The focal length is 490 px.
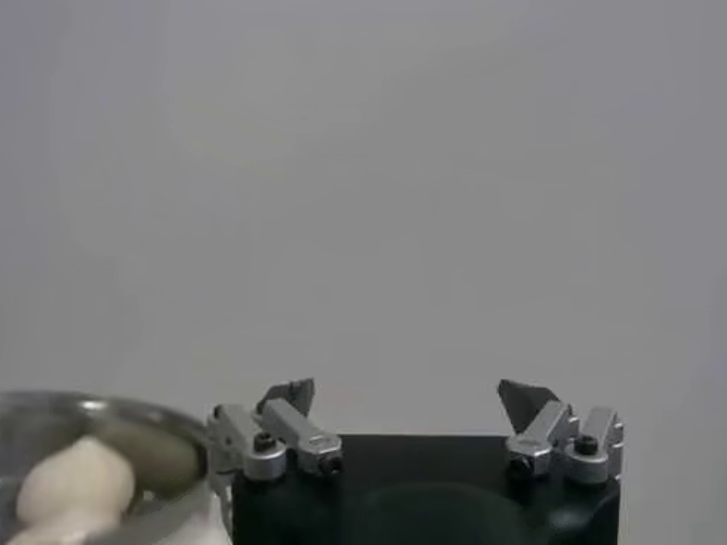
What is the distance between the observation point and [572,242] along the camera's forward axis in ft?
1.548

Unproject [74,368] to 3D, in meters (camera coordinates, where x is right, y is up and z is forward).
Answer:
(-0.336, -0.111, 0.584)

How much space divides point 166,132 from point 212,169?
6.4 centimetres

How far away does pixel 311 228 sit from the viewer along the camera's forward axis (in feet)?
1.736

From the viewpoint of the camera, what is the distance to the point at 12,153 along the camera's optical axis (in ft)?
1.856

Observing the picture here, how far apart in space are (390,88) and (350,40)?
2.51 inches

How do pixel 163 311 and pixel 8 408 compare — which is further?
pixel 163 311

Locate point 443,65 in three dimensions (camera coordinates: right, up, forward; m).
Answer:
(0.082, 0.210, 0.498)

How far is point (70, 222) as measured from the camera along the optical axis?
57.3cm

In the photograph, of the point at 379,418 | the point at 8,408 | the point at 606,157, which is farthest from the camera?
the point at 379,418

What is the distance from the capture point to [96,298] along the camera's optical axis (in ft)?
1.893

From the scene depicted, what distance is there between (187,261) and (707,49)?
1.841 ft

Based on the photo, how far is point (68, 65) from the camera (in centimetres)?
54.2

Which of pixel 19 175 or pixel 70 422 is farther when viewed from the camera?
pixel 19 175

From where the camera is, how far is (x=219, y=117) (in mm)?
538

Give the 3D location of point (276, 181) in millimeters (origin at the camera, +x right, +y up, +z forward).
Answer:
(-94, 98, 537)

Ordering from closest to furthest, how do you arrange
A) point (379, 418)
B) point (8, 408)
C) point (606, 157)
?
point (8, 408) → point (606, 157) → point (379, 418)

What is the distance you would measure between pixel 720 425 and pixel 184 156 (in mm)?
609

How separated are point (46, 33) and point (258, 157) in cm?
26.2

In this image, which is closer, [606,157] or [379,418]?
[606,157]

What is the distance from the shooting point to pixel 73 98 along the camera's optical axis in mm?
547

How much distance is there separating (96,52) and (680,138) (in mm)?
600

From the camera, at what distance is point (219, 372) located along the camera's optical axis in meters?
0.555
